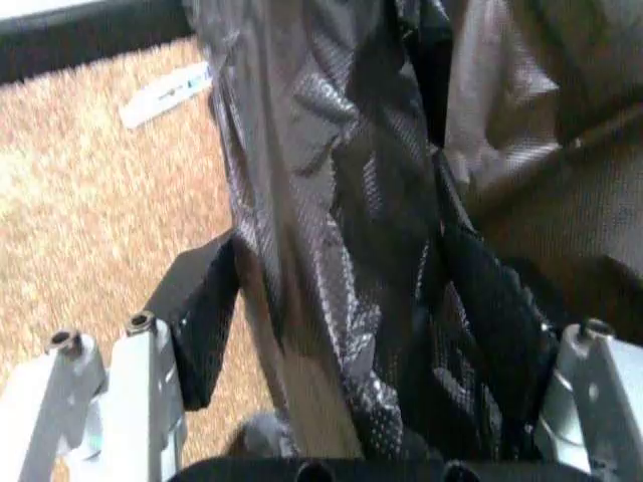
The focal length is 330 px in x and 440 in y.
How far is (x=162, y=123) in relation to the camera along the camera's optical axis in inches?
13.63

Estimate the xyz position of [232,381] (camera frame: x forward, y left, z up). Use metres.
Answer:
(0.306, 0.080, -0.098)

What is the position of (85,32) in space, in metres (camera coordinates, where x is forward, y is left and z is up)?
(0.317, 0.227, 0.154)

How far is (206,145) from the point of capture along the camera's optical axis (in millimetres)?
355

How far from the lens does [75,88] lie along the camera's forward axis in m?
0.329

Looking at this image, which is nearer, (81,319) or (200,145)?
(81,319)

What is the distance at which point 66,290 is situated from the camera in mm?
289

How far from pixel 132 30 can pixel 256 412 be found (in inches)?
12.52

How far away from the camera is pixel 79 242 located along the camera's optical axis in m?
0.300

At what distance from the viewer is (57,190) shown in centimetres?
30.5

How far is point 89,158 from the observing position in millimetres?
319

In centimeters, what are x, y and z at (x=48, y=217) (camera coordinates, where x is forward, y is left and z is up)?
(29.8, 24.8, 1.7)

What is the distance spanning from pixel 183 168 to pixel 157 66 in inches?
3.76

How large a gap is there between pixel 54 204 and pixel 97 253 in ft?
0.173

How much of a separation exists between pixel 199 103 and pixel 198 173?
63 mm

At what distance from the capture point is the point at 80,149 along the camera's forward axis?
31.9 centimetres

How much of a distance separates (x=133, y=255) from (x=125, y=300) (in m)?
0.033

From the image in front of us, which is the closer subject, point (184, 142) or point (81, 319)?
point (81, 319)

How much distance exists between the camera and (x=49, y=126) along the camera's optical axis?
0.315m

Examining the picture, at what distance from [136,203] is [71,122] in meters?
0.089
